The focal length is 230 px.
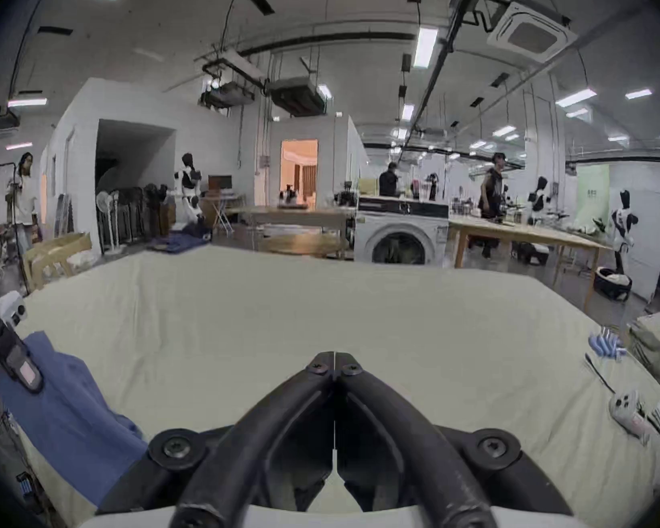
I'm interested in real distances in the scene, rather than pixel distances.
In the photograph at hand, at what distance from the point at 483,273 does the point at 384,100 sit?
8.635m

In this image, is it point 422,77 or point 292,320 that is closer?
point 292,320

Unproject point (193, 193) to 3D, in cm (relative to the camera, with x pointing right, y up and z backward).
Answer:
(-231.9, 116.3, -330.1)

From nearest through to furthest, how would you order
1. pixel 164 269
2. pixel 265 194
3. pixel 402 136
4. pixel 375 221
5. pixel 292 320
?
pixel 292 320, pixel 164 269, pixel 375 221, pixel 265 194, pixel 402 136

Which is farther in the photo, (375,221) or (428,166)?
(428,166)

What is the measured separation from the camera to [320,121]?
5.574m

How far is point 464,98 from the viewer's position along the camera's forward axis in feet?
19.862

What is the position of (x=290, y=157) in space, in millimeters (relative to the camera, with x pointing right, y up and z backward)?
(-1227, 3252, -6447)

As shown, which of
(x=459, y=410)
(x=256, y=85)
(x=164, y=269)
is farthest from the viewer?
(x=256, y=85)

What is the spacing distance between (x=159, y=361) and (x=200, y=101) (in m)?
6.631

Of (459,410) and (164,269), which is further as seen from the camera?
(164,269)

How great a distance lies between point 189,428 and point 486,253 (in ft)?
15.727

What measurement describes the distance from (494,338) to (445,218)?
99.6 centimetres

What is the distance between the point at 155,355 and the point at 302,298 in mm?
407

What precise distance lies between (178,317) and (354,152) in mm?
7334

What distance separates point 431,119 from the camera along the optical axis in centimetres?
712.3

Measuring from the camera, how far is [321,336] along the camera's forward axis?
466 mm

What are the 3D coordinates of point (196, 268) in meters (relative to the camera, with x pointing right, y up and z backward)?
(-0.528, -0.020, -0.807)

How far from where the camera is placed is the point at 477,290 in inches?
27.71

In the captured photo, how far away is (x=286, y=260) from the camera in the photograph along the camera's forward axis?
991mm

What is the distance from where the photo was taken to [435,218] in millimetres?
1268

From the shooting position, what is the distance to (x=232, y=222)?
17.822ft

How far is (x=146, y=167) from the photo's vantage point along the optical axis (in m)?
3.982
